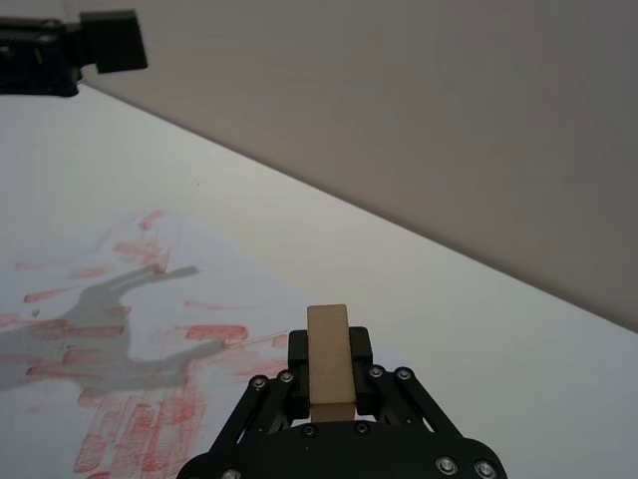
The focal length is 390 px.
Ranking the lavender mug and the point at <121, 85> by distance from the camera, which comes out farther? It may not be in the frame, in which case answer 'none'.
none

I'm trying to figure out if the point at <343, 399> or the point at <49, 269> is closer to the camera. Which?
point at <343, 399>

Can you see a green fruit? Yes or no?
No.

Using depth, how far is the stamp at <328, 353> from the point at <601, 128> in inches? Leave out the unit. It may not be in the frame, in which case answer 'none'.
9.9

